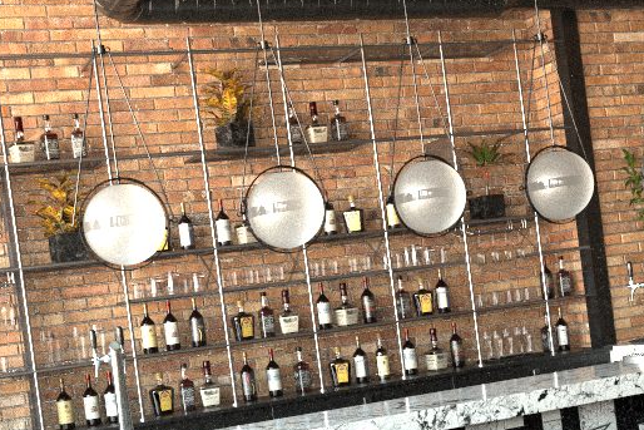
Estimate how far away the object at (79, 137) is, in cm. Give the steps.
Endpoints: (73, 114), (81, 160)
Actual size ≈ 26.8 cm
Size in pixels = √((81 − 73)² + (160 − 114)²) = 47 px
Focal length ≈ 1110 px
Distance from the camera = focal length × actual size ÷ size in pixels = 1110 × 26.8 ÷ 47 = 632.9 cm
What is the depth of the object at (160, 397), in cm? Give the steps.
Endpoints: (158, 373), (167, 415)
Actual size ≈ 25.2 cm
Size in pixels = √((167 − 158)² + (415 − 373)²) = 43 px
Distance from the camera = focal length × actual size ÷ size in pixels = 1110 × 25.2 ÷ 43 = 650.5 cm
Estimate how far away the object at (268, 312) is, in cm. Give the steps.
Endpoints: (264, 293), (266, 338)
Actual size ≈ 27.7 cm
Size in pixels = √((266 − 264)² + (338 − 293)²) = 45 px
Distance from the camera = focal length × actual size ÷ size in pixels = 1110 × 27.7 ÷ 45 = 683.3 cm
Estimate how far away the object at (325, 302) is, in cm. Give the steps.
Endpoints: (322, 281), (325, 329)
Actual size ≈ 29.9 cm
Size in pixels = √((325 − 322)² + (329 − 281)²) = 48 px
Distance from the camera = focal length × actual size ÷ size in pixels = 1110 × 29.9 ÷ 48 = 691.4 cm
